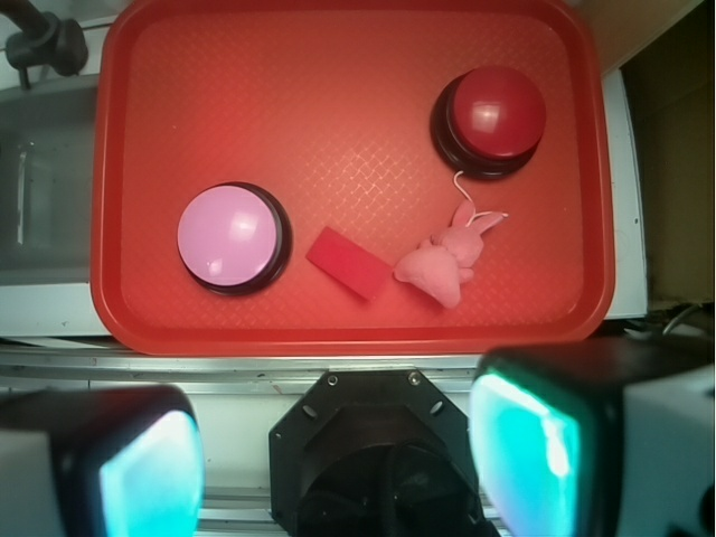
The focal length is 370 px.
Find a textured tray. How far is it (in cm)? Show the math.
Position in the image: (304, 103)
Edge pixels: (95, 177), (609, 177)
Span in the image = 609 - 95 = 514 px
Real span ≈ 40.8 cm
Distance from the camera = focal length · real span / span in the image = 370 · 40.8 / 514 = 29.4 cm
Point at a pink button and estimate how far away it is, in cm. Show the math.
Position in the image: (227, 224)
Edge pixels: (227, 185), (227, 286)
Span in the image = 286 - 185 = 101 px
Real span ≈ 7.1 cm
Distance from the camera = focal length · real span / span in the image = 370 · 7.1 / 101 = 26.0 cm
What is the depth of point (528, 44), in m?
0.300
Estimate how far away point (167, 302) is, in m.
0.284
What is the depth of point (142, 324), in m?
0.280
